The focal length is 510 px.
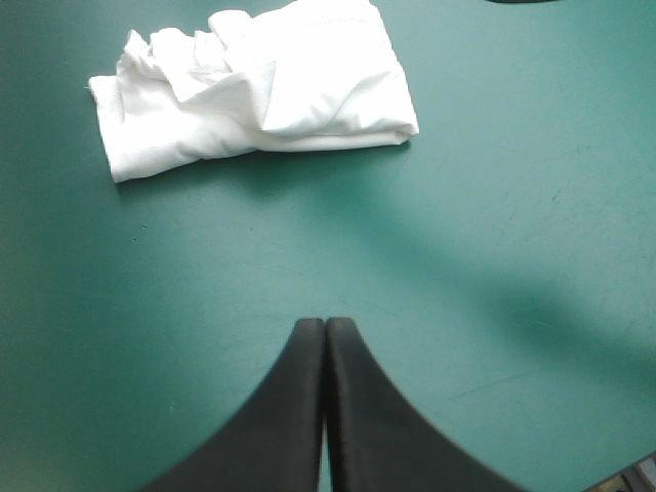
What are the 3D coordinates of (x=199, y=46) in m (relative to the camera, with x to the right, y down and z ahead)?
(-0.111, -0.156, 0.456)

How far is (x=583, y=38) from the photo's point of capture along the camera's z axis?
22.97 inches

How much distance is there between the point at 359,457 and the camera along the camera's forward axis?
6.5 cm

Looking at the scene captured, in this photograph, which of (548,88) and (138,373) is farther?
(548,88)

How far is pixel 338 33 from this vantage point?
0.453 meters

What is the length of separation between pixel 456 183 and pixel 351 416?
0.423 meters

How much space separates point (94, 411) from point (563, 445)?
343mm

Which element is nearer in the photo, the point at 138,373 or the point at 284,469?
the point at 284,469

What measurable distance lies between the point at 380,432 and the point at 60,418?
1.161ft

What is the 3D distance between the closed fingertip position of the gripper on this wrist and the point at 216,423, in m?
0.279

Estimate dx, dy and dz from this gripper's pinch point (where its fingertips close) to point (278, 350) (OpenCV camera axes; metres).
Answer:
(-0.036, 0.068, 0.270)

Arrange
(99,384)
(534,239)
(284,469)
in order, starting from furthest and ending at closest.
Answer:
(534,239), (99,384), (284,469)

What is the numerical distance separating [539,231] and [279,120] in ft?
0.841

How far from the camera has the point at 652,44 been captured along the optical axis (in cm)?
59.3

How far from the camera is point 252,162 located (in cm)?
46.0

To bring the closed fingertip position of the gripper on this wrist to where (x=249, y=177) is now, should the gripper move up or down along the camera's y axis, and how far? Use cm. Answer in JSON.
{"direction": "up", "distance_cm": 7.0}

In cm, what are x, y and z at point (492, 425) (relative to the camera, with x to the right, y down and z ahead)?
(12.7, 15.5, 38.5)

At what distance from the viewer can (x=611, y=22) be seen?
23.69 inches

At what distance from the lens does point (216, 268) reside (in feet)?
1.353

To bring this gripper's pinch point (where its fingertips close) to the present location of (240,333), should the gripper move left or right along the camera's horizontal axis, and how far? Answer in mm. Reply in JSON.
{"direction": "left", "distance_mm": 66}

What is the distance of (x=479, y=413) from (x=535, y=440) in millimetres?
45

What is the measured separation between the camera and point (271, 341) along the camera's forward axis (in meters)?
0.392

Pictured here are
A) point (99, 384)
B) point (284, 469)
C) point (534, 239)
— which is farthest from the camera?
point (534, 239)

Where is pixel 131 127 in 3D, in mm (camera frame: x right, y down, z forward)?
(-167, -81, 444)

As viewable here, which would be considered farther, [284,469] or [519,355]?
[519,355]

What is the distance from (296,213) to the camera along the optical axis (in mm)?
443

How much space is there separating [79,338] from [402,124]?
327mm
